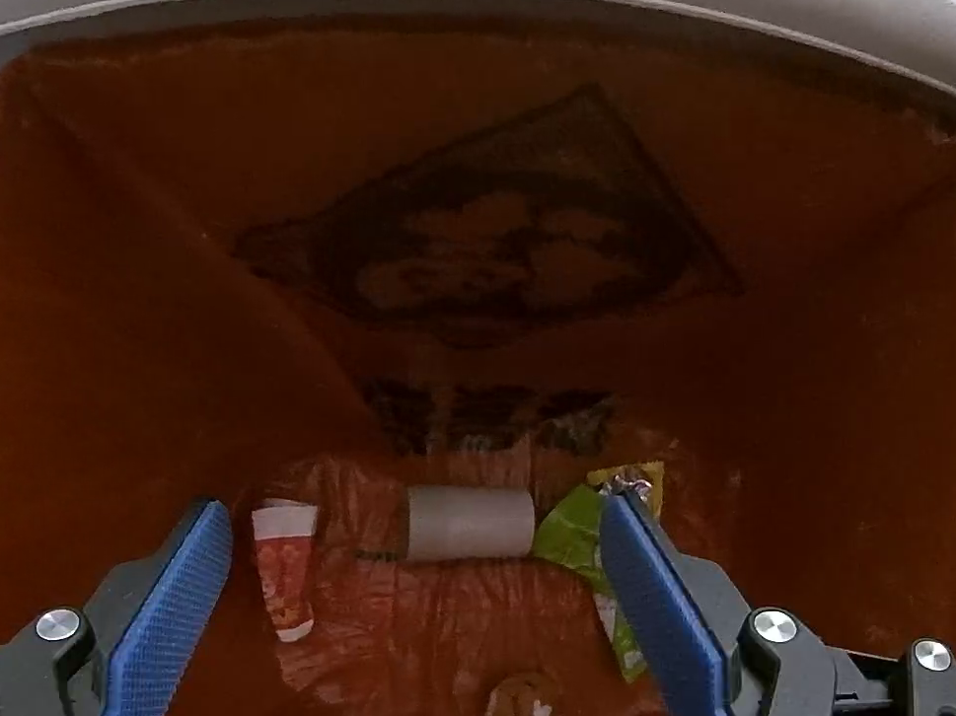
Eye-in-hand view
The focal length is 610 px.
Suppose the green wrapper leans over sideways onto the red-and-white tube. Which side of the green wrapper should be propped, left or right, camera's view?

Left.

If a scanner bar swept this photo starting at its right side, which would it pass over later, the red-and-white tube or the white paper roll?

The red-and-white tube.

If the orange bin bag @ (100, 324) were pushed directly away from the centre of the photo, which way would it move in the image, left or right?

Left.

